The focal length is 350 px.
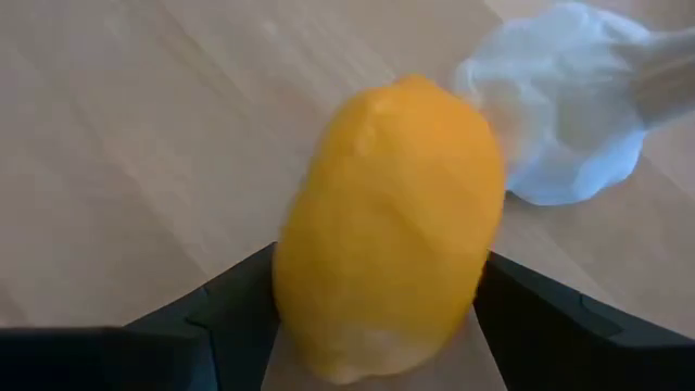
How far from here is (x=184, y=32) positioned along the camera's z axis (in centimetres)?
12.8

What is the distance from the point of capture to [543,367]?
0.072m

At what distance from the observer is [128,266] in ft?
0.363

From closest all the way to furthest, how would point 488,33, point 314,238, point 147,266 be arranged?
point 314,238
point 147,266
point 488,33

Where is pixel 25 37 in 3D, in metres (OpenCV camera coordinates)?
(-0.115, -0.057, 0.124)

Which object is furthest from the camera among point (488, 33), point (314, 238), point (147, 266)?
point (488, 33)

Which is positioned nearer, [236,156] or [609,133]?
[609,133]

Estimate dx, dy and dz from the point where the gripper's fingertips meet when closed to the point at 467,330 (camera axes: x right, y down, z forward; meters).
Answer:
(0.027, 0.024, 0.003)

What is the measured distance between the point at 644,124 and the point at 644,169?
6.4 cm

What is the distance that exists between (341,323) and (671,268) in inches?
4.68

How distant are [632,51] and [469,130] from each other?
0.038m

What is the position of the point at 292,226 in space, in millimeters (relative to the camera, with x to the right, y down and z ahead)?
(-13, 7, 80)

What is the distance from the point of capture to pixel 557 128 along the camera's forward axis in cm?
8.5

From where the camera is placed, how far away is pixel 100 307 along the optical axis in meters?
0.108

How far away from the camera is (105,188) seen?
11.5 centimetres

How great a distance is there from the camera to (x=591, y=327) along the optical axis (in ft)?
0.200

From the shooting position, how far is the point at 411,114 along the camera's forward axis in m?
0.075

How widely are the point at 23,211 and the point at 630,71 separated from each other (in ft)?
0.564

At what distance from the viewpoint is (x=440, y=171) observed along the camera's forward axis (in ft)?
0.242

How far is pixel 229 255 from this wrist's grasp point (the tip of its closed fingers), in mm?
49

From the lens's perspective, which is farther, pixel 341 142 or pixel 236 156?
pixel 236 156

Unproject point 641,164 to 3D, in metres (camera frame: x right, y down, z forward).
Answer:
(0.105, -0.012, 0.126)

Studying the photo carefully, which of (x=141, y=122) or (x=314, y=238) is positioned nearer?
(x=314, y=238)

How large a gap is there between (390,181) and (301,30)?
8.7 cm

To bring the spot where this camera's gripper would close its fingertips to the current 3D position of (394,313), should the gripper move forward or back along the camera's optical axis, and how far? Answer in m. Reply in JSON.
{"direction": "back", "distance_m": 0.032}

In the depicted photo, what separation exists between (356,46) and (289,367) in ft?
0.367

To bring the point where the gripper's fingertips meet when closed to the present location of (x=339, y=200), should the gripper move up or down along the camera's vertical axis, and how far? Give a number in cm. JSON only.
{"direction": "up", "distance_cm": 1.8}
